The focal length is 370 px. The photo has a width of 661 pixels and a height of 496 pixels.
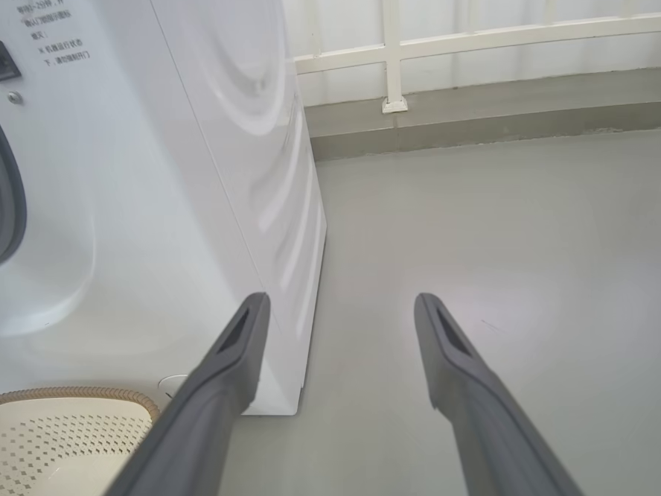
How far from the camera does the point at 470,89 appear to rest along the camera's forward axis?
1099 mm

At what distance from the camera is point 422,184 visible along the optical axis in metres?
0.885

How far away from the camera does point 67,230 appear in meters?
0.298

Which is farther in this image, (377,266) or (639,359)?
(377,266)

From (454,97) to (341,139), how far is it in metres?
0.355

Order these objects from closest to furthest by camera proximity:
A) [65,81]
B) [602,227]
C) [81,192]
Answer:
[65,81] < [81,192] < [602,227]

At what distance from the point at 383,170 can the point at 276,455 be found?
0.724m

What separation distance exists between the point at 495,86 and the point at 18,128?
45.14 inches

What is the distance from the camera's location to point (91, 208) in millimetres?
262

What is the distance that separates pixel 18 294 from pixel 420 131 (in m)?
0.917

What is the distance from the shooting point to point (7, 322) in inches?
14.86

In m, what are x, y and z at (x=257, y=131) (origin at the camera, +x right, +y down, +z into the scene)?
(-0.076, -0.120, 0.387)

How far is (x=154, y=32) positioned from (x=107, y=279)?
19.7 centimetres

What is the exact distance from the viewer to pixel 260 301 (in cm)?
10.2

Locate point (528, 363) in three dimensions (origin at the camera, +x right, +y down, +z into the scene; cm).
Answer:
(26.9, 15.8, 48.2)

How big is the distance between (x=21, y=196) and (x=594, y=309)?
2.276 ft

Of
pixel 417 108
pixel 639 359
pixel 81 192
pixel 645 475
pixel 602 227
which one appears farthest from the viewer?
pixel 417 108

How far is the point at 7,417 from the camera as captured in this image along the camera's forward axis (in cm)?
41.7

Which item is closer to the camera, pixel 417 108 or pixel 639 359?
pixel 639 359

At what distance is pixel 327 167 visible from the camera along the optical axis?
3.398ft

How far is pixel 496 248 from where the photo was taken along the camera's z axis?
670 mm

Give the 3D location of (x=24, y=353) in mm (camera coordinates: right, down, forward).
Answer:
(-351, 120, 400)

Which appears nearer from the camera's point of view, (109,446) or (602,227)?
(109,446)
